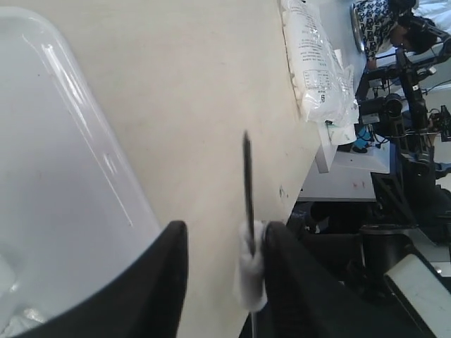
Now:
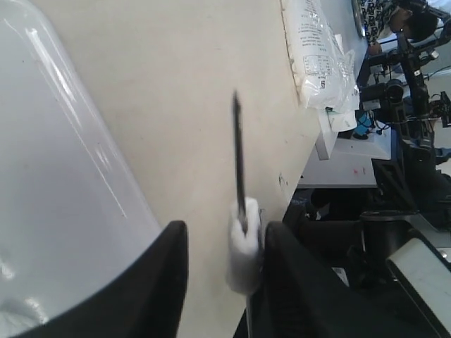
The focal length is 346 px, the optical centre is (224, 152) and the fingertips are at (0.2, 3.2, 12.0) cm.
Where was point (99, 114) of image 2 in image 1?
[109, 127]
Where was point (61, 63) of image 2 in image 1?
[75, 78]
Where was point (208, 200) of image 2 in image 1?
[212, 210]
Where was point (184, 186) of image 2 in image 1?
[188, 197]
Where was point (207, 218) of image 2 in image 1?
[210, 229]
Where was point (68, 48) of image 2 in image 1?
[80, 63]
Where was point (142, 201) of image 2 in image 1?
[148, 210]
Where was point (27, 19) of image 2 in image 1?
[43, 35]
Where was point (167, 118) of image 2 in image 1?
[172, 131]
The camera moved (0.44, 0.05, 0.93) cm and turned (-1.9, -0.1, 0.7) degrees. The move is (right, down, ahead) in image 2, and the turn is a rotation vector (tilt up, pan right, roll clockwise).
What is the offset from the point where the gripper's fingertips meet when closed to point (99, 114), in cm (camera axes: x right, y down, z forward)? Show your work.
In image 1: (109, 127)
Lens distortion: small
With the camera's turn undone = (109, 127) rotated by (1.9, 0.1, -0.7) degrees = (109, 117)
Parallax in x = 109 - 99 = 10 px
Pixels from centre = 109 - 224 = -115 px
Depth = (focal length * move right - pixels from centre * move ahead) / parallax = (346 * 0.44 - (-115) * 0.93) / 10 = (152.24 - (-106.95)) / 10 = 259.19 / 10 = 25.9 cm
Right of the camera = (x - centre x) * depth / focal length = (99 - 224) * 25.9 / 346 = -9.4 cm
Down from the camera = (y - centre y) * depth / focal length = (114 - 152) * 25.9 / 346 = -2.8 cm
Offset = (right, down, depth) - fingertips = (-9.4, -2.8, 25.9) - (0.2, 3.2, 12.0) = (-9.6, -6.0, 13.9) cm
Between the fingers? no
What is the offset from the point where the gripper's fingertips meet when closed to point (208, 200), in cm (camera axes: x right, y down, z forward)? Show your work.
In image 1: (212, 210)
Lens distortion: small
With the camera's turn undone = (212, 210) rotated by (1.9, 0.1, -0.7) degrees = (213, 198)
Parallax in x = 213 - 208 = 5 px, too small to triangulate
Estimated depth: about 38.8 cm
Right of the camera = (x - centre x) * depth / focal length = (208 - 224) * 38.8 / 346 = -1.8 cm
Down from the camera = (y - centre y) * depth / focal length = (200 - 152) * 38.8 / 346 = 5.4 cm
Offset = (right, down, depth) - fingertips = (-1.8, 5.4, 38.8) - (0.2, 3.2, 12.0) = (-2.0, 2.2, 26.8) cm
Between the fingers? no
